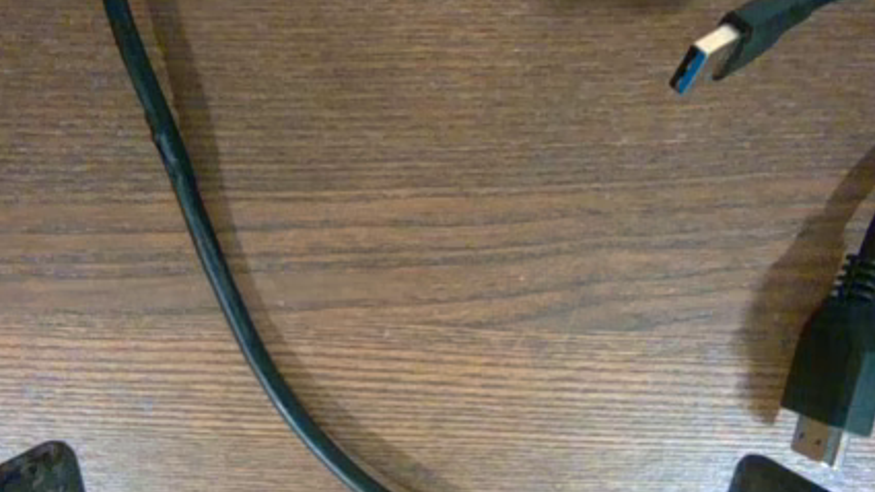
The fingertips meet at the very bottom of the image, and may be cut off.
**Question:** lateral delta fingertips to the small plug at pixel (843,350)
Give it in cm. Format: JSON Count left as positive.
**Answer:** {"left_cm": -10}

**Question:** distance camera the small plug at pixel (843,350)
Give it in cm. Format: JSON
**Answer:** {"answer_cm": 16}

